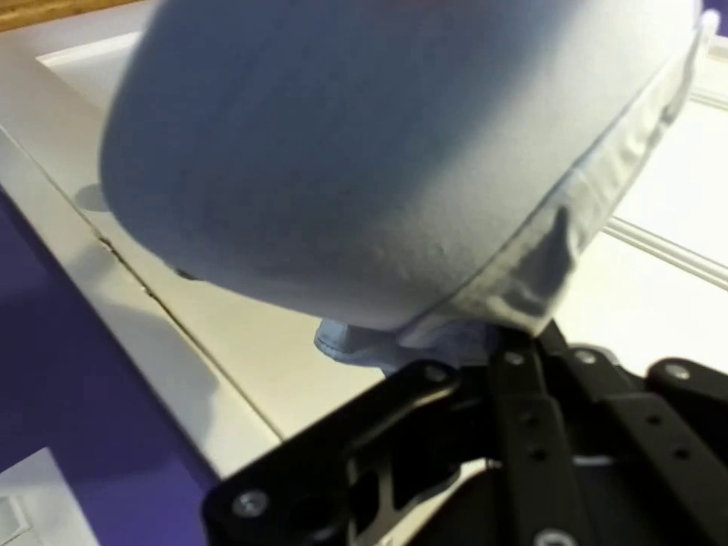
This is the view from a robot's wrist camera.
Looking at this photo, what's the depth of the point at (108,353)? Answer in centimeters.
~48.3 cm.
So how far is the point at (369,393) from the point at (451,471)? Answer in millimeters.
~27 mm.
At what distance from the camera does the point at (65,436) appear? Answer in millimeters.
~428 mm.
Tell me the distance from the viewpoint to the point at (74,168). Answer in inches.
~27.2 in.
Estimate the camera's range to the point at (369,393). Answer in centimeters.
~11.8 cm.
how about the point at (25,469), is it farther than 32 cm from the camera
Yes.
